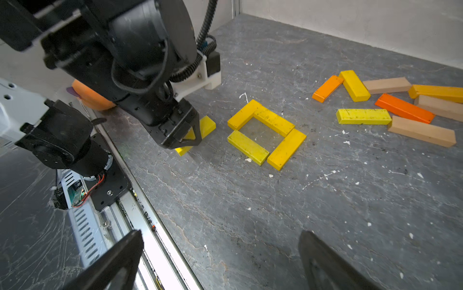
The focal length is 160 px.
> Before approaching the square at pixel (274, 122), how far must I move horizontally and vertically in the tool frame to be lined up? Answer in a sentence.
You'd move 11.0 centimetres to the right and 2.9 centimetres down.
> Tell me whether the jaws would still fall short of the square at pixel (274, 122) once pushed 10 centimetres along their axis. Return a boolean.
True
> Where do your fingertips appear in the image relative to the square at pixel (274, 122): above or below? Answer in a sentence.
The fingertips appear below the square at pixel (274, 122) in the image.
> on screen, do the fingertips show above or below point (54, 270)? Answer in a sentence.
In the image, the fingertips are above point (54, 270).
